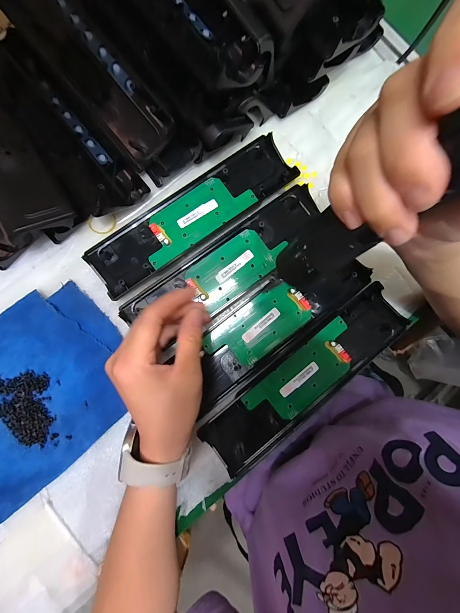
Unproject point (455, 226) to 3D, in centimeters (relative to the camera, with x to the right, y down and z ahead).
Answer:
(10.8, -3.9, 13.0)

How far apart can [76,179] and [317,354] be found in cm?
31.9

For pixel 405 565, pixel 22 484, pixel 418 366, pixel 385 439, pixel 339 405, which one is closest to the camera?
pixel 405 565

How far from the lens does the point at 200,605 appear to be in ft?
0.824

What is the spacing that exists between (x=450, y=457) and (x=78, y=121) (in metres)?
0.487

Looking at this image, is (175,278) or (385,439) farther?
(175,278)

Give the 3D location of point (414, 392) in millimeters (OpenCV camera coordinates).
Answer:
(737, 342, 1076)

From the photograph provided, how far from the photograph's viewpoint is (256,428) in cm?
29.3

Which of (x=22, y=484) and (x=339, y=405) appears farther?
(x=339, y=405)

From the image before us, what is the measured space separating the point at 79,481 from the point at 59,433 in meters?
0.055

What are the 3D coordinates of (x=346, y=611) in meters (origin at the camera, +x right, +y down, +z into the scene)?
(0.075, 0.196, 0.173)

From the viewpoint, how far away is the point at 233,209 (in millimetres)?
306

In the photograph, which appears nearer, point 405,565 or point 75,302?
point 405,565

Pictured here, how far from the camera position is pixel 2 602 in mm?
258

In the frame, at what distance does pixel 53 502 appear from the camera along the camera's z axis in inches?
10.85

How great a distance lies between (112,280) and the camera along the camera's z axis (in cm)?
29.5

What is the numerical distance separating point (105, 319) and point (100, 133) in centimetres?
21.1

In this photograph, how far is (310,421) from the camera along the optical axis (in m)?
0.374

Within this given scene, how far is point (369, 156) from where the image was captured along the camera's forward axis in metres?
0.112

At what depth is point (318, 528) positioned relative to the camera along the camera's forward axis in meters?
0.221

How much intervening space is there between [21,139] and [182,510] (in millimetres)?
422

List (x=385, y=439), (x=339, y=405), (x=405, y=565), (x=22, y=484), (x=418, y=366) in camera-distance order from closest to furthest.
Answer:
(x=405, y=565), (x=385, y=439), (x=22, y=484), (x=339, y=405), (x=418, y=366)

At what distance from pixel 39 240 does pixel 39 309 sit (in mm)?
78
